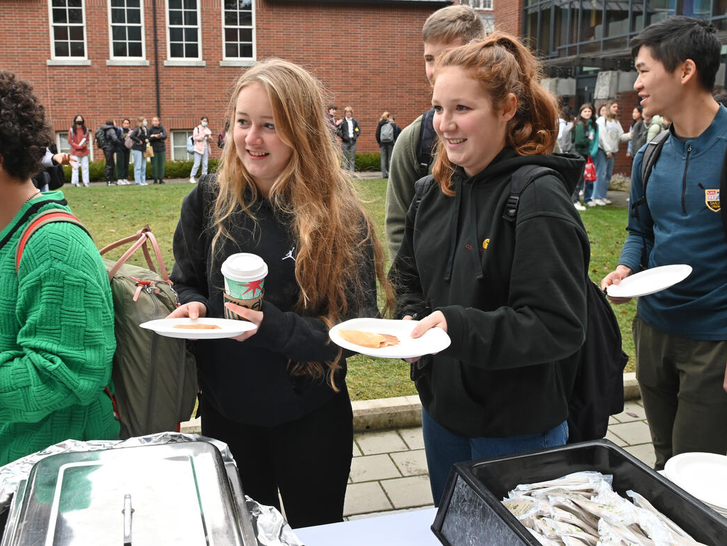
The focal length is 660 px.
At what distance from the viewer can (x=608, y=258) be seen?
27.6ft

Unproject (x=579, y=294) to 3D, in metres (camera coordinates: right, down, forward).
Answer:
(0.55, 0.05, 1.70)

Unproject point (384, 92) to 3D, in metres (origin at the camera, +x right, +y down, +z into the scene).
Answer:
(0.76, -6.49, 24.01)

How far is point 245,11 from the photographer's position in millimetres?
22581

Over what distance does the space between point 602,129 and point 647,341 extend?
11.7 meters

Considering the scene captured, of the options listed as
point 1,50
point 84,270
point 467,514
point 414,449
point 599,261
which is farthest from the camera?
point 1,50

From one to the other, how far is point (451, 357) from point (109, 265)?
1089 mm

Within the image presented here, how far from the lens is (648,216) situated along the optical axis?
2.95 metres

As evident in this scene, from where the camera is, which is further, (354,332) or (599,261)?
(599,261)

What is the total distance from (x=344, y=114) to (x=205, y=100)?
187 inches

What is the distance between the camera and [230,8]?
73.6 ft

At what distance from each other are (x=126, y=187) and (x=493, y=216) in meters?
16.1

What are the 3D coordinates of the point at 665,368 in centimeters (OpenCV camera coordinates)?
(127, 40, 283)

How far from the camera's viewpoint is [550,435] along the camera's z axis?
1899 mm

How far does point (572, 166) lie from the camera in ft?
6.01

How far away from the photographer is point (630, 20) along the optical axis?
18276mm

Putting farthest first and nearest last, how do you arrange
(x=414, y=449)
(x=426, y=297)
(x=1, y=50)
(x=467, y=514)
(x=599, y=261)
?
1. (x=1, y=50)
2. (x=599, y=261)
3. (x=414, y=449)
4. (x=426, y=297)
5. (x=467, y=514)

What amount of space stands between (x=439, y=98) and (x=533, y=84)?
0.28 metres

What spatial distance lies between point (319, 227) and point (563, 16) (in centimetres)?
2121

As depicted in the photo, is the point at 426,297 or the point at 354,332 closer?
the point at 354,332

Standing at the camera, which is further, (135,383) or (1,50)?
(1,50)

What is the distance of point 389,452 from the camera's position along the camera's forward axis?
12.9ft

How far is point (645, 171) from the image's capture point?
288cm
